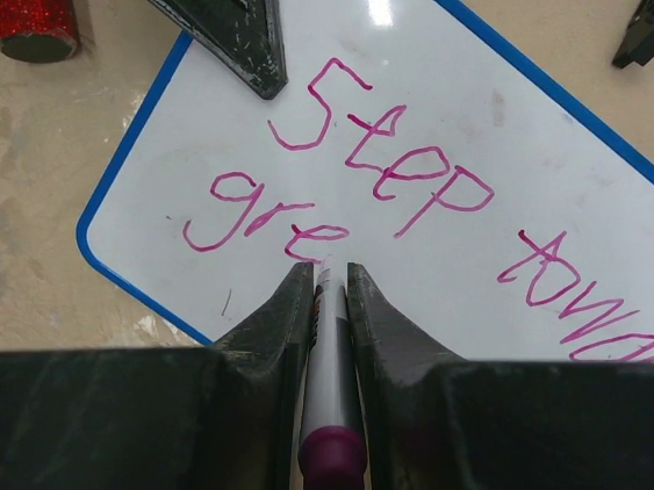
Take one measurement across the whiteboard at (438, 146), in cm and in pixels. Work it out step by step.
Real size ≈ 22.8 cm
Opposite edges: (131, 127), (644, 160)
Apparent size = √((644 - 131)² + (160 - 127)²) = 514 px
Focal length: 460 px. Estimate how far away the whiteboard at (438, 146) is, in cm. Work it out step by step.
Distance = focal length × real size / apparent size = 460 × 22.8 / 514 = 20.4 cm
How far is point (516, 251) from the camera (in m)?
0.21
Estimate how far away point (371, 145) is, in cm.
20.2
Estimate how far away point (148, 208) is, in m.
0.23
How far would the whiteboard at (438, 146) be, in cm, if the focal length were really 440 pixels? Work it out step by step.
Distance = focal length × real size / apparent size = 440 × 22.8 / 514 = 19.5 cm
